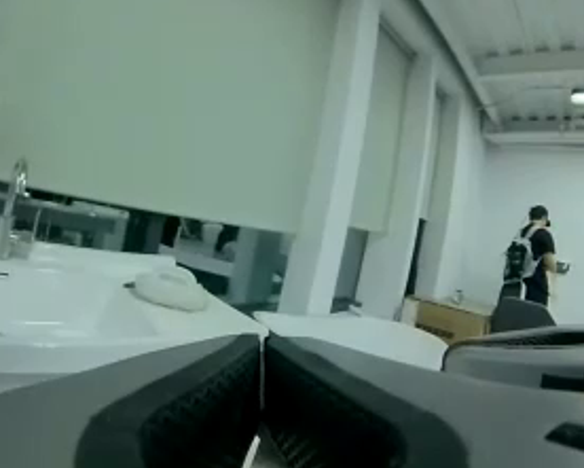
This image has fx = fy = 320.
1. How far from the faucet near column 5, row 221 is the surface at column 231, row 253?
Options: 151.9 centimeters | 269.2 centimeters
151.9 centimeters
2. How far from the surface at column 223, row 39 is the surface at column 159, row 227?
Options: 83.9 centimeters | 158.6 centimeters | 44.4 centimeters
83.9 centimeters
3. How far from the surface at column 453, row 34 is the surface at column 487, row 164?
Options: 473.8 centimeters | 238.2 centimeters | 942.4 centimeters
238.2 centimeters
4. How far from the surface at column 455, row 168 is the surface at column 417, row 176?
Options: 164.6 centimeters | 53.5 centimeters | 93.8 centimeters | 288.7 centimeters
93.8 centimeters
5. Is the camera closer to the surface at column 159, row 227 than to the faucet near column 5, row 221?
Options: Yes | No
No
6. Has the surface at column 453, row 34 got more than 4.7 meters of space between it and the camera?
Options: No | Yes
No
